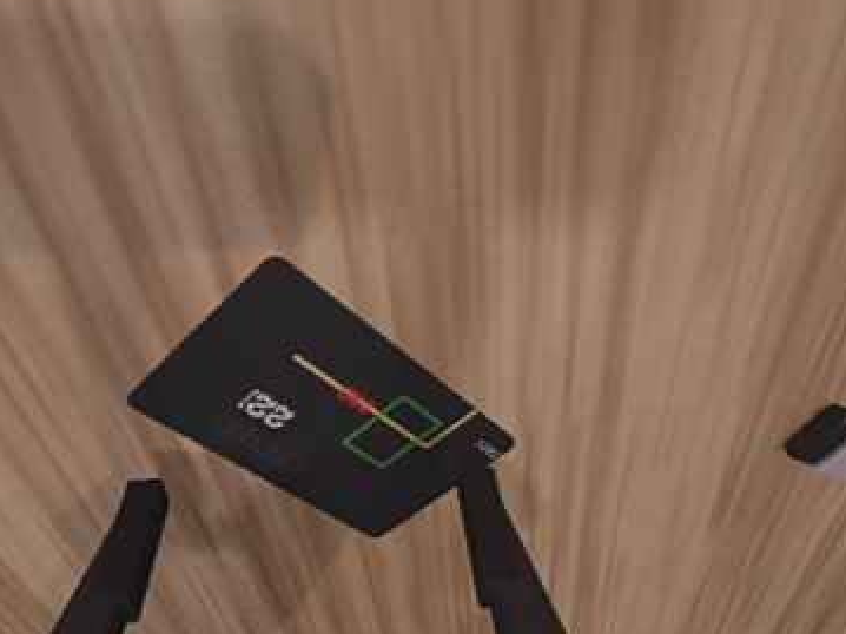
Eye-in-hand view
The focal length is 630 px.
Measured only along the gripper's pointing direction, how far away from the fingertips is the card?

1.7 cm

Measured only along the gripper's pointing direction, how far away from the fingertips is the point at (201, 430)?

1.6 cm

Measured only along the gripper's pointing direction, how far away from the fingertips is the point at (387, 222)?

1.9 cm

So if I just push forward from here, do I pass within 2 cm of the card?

yes

